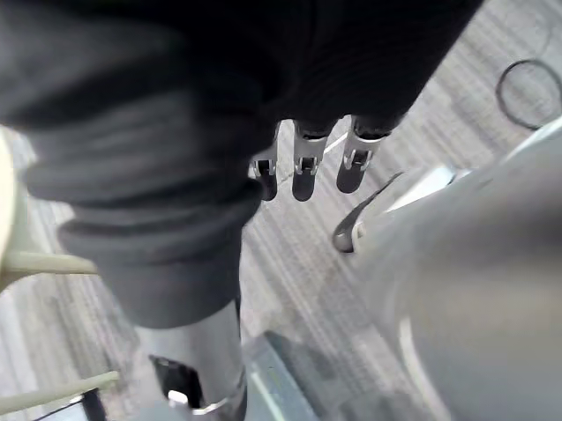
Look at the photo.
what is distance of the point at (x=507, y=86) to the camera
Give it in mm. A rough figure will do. 522 millimeters.
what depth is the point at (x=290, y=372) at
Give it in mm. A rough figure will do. It's about 545 millimeters away.
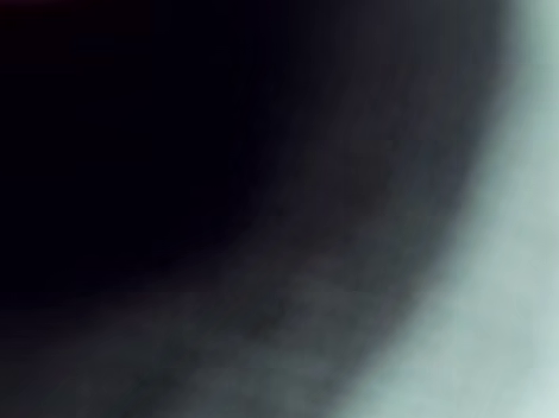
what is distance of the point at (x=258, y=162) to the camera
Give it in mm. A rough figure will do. 75 millimeters.
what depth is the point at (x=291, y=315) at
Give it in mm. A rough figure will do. It's about 56 millimeters away.
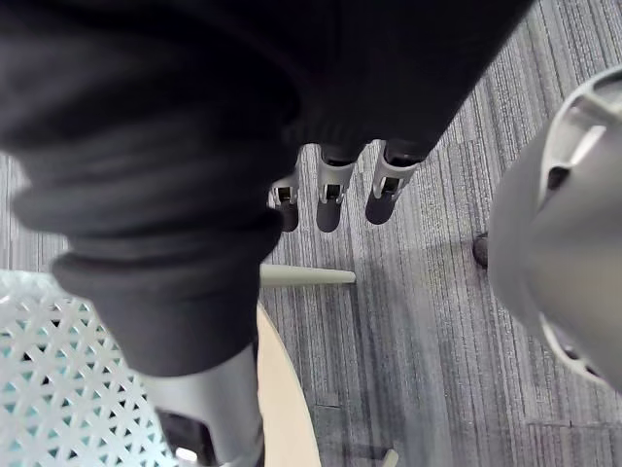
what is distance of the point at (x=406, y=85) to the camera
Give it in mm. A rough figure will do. 67 millimeters.
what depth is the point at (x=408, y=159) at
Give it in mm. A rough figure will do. It's about 126 millimeters away.
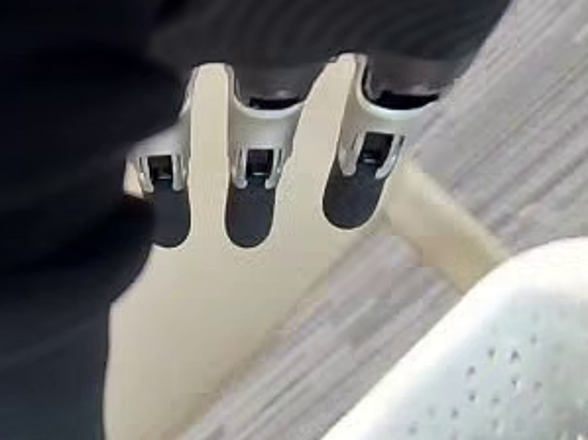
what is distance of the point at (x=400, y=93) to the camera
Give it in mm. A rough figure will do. 114 millimeters.
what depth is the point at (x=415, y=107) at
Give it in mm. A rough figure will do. It's about 131 millimeters away.
